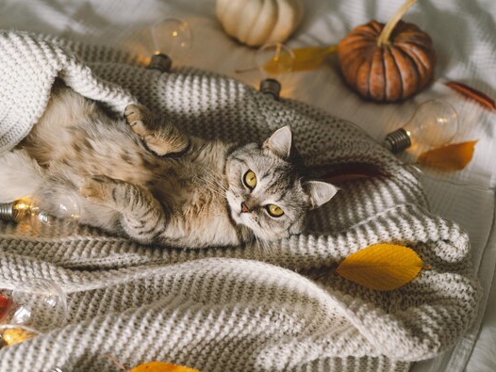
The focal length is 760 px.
How much further from the lens than the yellow leaf at pixel column 381, row 266 is the orange pumpkin at pixel column 387, row 61 in cm? The gap is 14.1 centimetres.
Tell me how far into the scene the light bulb at pixel column 26, row 315 sits, measured from the camera. In cm, please. Estimated at 66.7 centimetres.
Give me the direct distance from the orange pumpkin at pixel column 387, row 61 to the yellow leaf at pixel column 381, row 266. In cm, please. Straight line: 26.1 centimetres.
Estimate the distance between the camera and the point at column 123, row 45. In cm, please. That's 86.1 centimetres.
